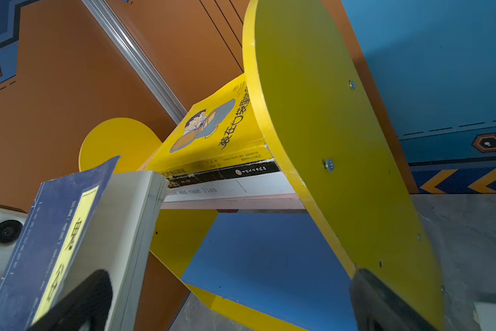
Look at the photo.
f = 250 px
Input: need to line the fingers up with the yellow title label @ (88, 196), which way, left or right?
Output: The yellow title label @ (88, 196)? left.
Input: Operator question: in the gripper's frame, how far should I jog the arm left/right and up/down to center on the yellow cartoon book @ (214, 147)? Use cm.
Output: Aligning the claw with the yellow cartoon book @ (214, 147) in gripper coordinates takes 1.2 centimetres to the left and 2.0 centimetres down.
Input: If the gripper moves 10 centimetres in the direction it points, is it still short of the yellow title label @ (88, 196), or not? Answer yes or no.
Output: no
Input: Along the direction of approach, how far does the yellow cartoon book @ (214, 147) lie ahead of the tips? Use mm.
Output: 142 millimetres along the approach axis.
